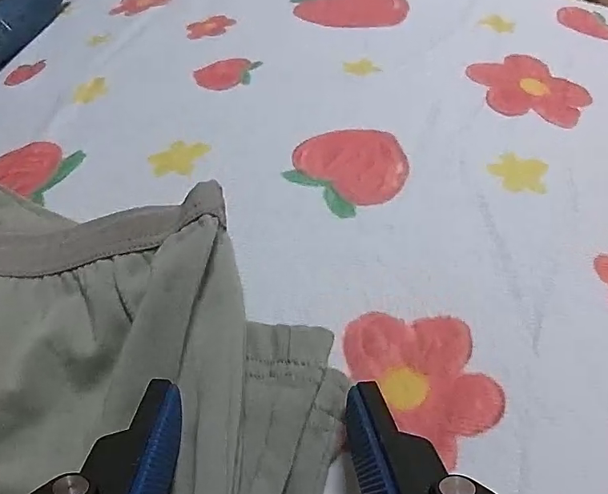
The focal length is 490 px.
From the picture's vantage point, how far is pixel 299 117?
225mm

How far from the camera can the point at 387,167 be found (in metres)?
0.20

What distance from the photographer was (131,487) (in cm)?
7.7

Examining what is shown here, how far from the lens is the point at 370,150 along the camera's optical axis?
0.684ft

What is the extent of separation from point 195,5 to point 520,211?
25.1 cm

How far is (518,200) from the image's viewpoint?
0.19 m

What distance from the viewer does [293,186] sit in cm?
19.5

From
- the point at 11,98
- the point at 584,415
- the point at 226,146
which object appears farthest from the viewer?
the point at 11,98

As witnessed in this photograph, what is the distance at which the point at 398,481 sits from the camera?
0.09 metres

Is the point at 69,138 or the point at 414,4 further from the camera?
the point at 414,4

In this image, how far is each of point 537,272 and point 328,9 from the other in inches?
8.55

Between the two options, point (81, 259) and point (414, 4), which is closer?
point (81, 259)

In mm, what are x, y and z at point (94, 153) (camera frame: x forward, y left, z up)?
(213, 92, 43)

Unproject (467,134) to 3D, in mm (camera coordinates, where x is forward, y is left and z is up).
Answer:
(217, -73, 50)

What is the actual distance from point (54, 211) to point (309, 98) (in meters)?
0.12

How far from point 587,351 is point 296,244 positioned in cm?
10.5

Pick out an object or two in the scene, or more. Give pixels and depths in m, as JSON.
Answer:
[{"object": "pants", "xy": [10, 355], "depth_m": 0.141}, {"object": "white sheet", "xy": [547, 204], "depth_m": 0.189}]

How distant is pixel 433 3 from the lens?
30.9 cm
